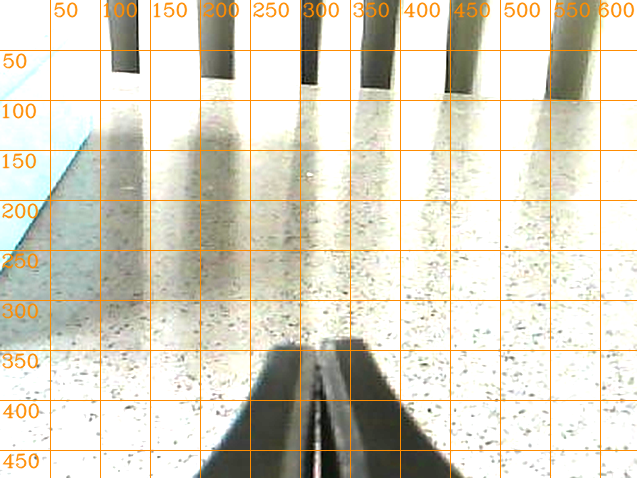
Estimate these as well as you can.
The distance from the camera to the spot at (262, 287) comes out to 41.9 centimeters.
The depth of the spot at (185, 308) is 39.6 centimeters.
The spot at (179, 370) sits 35.1 centimeters from the camera.
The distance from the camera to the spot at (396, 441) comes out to 8.6 centimeters.
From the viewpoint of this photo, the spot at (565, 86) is 77.3 centimeters away.
